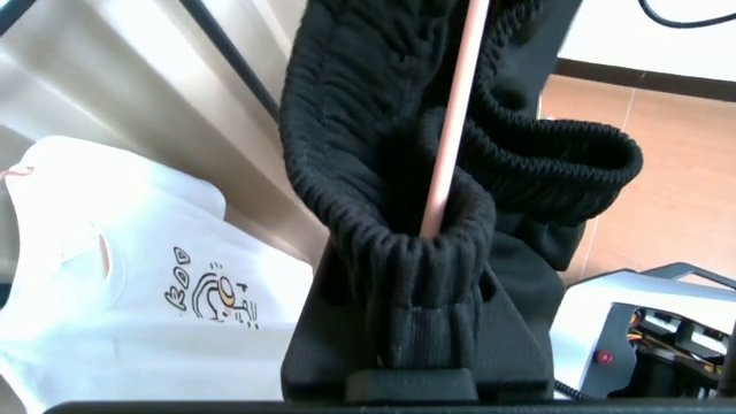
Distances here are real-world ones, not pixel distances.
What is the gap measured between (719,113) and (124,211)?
5.788 feet

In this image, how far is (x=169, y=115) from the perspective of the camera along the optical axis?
0.642 metres

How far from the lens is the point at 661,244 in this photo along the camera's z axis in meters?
1.185

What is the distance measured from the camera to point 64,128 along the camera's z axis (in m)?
0.529

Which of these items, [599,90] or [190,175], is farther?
[599,90]

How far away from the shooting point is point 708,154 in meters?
1.252

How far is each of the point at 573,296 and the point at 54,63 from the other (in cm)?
109.0

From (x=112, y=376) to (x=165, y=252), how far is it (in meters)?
0.225

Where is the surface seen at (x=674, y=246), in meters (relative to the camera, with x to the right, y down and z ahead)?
(0.978, 0.125, 1.175)

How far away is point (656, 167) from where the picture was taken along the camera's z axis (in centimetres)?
128.4

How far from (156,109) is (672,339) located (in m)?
1.242

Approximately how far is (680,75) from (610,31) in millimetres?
296

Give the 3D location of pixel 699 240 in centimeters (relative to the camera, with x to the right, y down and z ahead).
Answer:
(104.5, 10.6, 116.1)

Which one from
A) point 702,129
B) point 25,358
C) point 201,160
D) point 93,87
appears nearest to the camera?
point 25,358

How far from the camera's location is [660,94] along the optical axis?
137.9cm

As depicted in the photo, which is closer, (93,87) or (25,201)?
(25,201)

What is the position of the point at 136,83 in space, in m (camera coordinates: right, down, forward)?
(-0.344, -0.188, 0.573)

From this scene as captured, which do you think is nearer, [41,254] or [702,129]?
[41,254]

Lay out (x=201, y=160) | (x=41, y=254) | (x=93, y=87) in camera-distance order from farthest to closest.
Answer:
(x=201, y=160) > (x=93, y=87) > (x=41, y=254)

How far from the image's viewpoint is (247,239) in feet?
2.636

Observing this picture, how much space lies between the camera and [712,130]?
4.191ft

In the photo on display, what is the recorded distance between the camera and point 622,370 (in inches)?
34.28

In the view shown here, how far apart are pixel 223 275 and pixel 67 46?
1.298 ft
